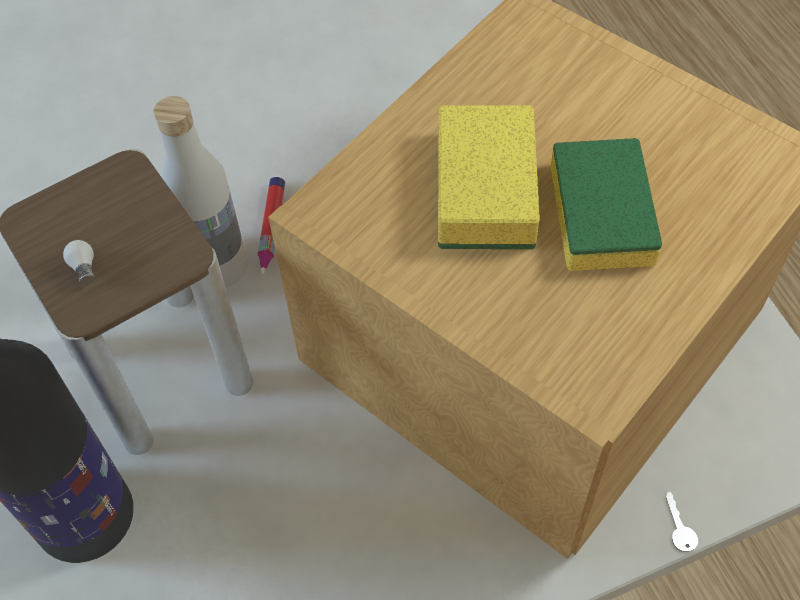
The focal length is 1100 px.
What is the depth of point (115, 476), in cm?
91.5
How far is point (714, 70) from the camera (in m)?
2.298
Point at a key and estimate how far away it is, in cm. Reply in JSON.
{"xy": [681, 531], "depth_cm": 94.3}
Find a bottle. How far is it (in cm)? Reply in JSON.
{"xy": [200, 186], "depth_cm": 96.4}
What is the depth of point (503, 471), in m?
0.894
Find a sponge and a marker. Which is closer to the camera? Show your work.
Sponge: pixel (605, 205), depth: about 81.5 cm
Marker: pixel (265, 235), depth: about 110.3 cm
Compare the depths: 81.5 < 110.3
Closer to the camera: sponge
